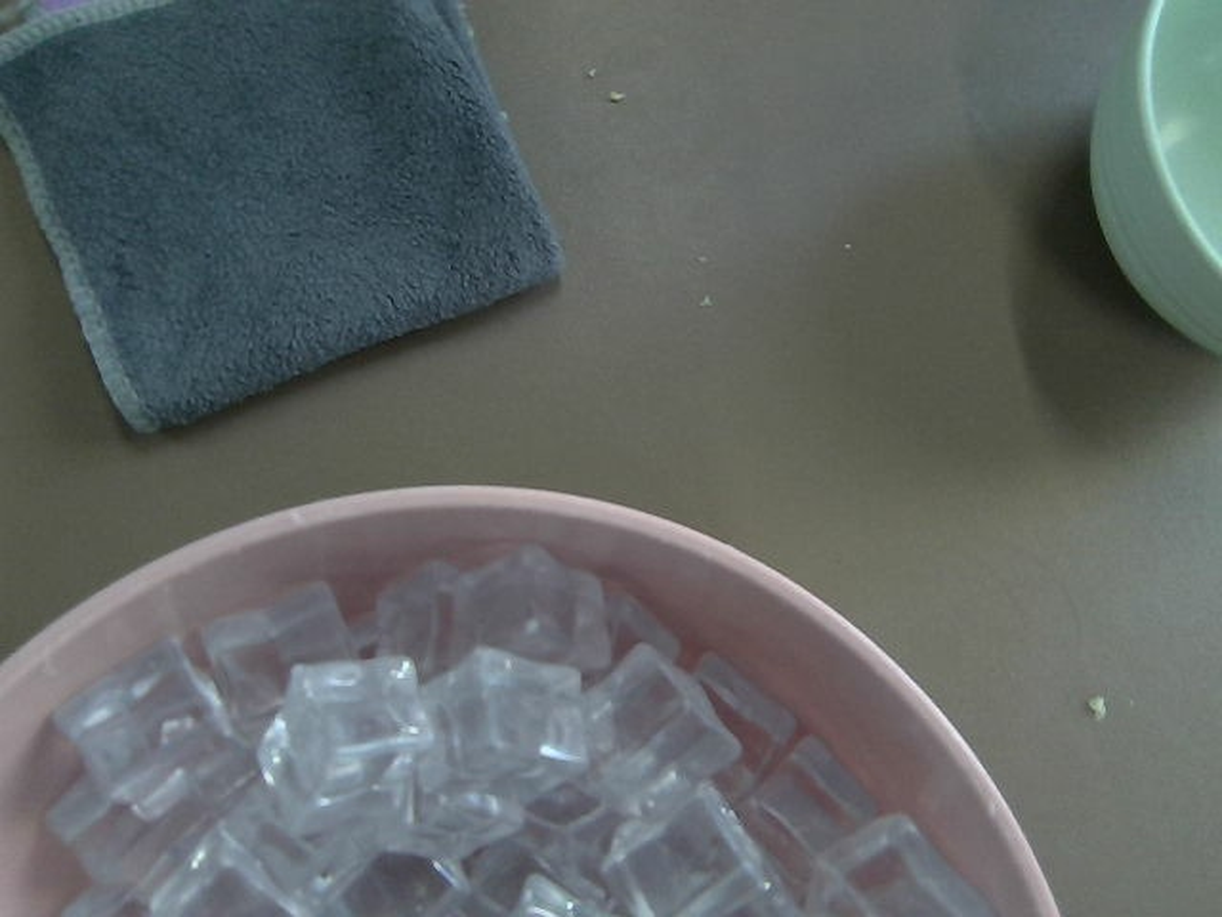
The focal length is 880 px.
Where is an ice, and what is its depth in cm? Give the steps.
Pixel: (252, 648)
Endpoints: (219, 684), (349, 635)
Span in the image = sqrt((349 - 219)**2 + (684 - 635)**2) = 139 px
Actual span ~ 2.4 cm
Distance from the camera = focal length * actual span / span in the image = 880 * 2.4 / 139 = 15.2 cm
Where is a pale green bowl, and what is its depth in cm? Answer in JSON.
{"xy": [1156, 144], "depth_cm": 21.1}
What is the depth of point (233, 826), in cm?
16.2
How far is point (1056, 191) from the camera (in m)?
0.27
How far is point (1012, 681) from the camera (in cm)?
24.9
